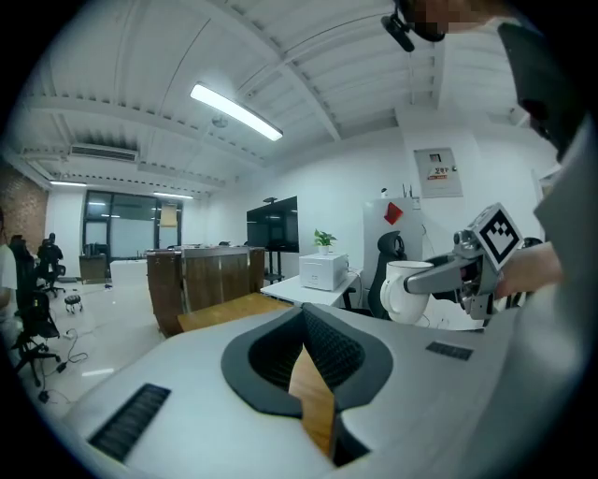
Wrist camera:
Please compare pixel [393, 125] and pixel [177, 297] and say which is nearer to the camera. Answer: Pixel [177, 297]
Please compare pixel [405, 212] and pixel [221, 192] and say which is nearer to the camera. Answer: Pixel [405, 212]
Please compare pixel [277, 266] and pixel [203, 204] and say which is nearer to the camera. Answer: Pixel [277, 266]
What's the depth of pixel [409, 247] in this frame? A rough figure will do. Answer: Roughly 1.0 metres
